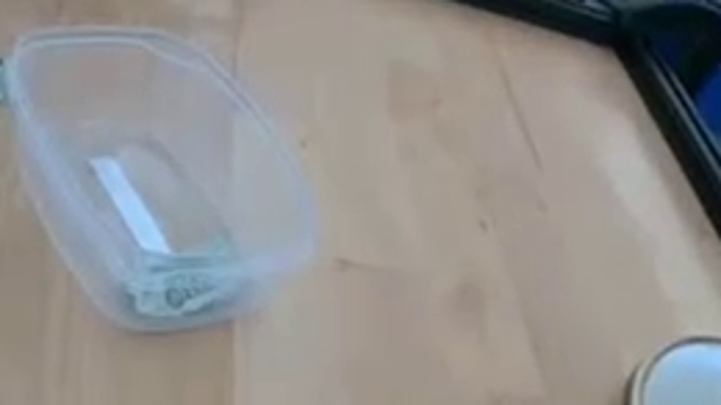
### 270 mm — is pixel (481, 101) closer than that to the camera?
No

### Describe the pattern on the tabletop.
Light wood grain with small dark marks

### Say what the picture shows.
A clear plastic container with a few light-coloured items inside sits on a light wooden surface, with a dark frame-like edge at the upper right and part of a round, pale object at the lower right.

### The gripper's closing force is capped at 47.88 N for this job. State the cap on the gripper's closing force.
The closing force is capped at 47.88 N.

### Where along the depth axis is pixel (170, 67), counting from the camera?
Approximately 417 mm

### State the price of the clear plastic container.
Can't tell from the photo

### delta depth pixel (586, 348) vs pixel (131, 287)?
Approximately 120 mm

